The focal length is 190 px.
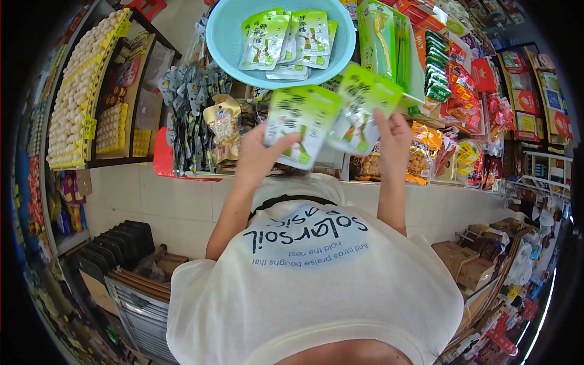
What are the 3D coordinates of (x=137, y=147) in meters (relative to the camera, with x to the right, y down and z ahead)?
(-1.346, -0.357, 1.102)

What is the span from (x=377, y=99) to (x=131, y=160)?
55.79 inches

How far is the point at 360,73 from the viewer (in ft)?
0.81

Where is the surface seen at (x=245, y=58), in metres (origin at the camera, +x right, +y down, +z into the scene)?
(-0.128, -0.312, 0.352)

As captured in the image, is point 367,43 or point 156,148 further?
point 156,148

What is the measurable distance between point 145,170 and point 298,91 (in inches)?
69.07

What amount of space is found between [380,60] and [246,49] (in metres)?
0.32

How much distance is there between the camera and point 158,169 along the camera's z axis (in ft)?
2.89

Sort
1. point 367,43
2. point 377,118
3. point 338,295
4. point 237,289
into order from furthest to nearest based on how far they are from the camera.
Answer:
point 367,43, point 377,118, point 237,289, point 338,295

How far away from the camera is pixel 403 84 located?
14.62 inches

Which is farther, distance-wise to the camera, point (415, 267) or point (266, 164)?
point (266, 164)

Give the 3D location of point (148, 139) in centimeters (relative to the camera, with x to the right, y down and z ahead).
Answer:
(-121.6, -41.1, 110.5)

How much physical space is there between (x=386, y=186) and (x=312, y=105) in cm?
18.7

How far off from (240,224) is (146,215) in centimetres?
174.1

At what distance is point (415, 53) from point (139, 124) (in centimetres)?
159.3

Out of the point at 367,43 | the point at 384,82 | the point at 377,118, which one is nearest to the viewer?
the point at 384,82

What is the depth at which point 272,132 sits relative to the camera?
299 millimetres

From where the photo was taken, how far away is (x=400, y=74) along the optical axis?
1.153 feet

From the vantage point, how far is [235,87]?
516 mm

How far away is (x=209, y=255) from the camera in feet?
1.17

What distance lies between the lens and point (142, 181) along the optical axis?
4.370ft

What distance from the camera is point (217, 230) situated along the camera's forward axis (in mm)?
337

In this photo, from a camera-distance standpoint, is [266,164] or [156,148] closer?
[266,164]
